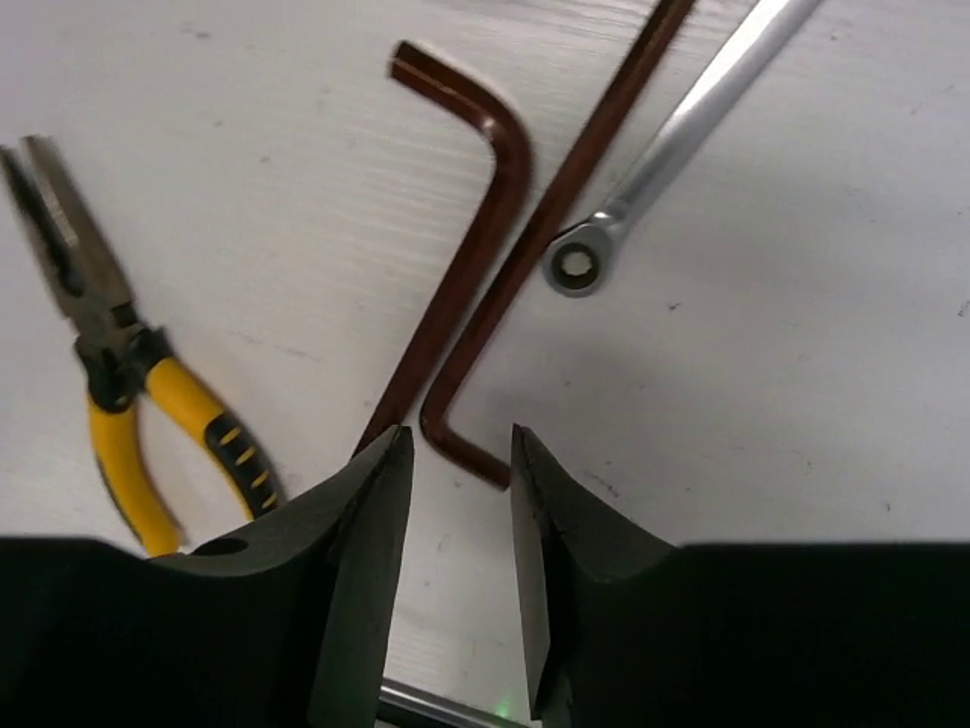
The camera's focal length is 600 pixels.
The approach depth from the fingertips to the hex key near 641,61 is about 6.9 cm.
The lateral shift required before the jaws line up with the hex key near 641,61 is 4.4 cm to the right.
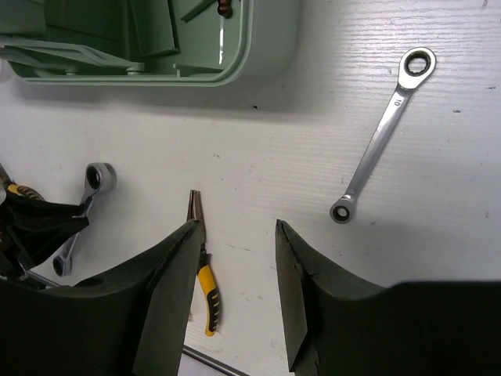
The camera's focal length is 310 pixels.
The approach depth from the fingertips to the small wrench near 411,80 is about 10.8 cm.
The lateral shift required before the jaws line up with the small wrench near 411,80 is 11.4 cm to the right.
